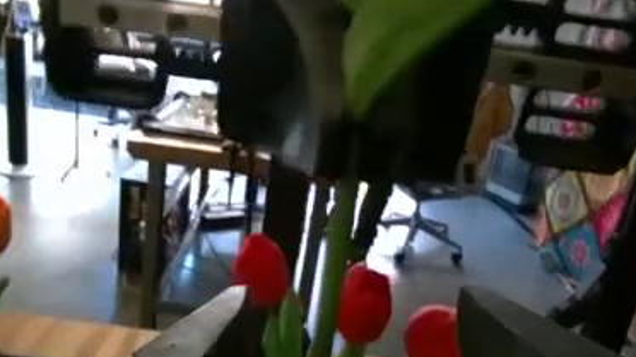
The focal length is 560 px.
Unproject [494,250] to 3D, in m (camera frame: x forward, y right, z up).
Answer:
(3.839, 1.223, -0.502)

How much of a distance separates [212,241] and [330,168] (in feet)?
8.987

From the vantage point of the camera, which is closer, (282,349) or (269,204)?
(282,349)

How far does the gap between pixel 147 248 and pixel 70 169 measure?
220.5cm

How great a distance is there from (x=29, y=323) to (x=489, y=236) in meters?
3.745

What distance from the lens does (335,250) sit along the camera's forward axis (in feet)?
0.444

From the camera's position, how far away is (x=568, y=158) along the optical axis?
0.582 ft

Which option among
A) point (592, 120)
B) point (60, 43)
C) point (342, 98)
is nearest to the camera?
point (342, 98)

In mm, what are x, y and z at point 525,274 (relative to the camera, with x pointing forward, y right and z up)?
(3518, 1321, -613)

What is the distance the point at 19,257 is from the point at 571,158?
291.2cm

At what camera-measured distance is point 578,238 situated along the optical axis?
3323 millimetres

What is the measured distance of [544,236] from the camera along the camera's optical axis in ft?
11.991

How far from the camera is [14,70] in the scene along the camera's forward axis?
350.9 centimetres

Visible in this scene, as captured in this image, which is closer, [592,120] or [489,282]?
[592,120]

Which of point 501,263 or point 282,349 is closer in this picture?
point 282,349

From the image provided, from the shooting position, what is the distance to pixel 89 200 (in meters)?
3.481

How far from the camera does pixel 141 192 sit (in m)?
2.518

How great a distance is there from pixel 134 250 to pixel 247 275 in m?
2.406

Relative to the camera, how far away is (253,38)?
0.159m

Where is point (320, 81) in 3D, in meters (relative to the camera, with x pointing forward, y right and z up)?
(0.136, 0.001, 0.023)

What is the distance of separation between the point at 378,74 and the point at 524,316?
0.199 ft

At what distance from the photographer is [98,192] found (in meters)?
3.639

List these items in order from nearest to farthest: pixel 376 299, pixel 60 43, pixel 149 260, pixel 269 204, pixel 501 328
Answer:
1. pixel 501 328
2. pixel 60 43
3. pixel 376 299
4. pixel 269 204
5. pixel 149 260
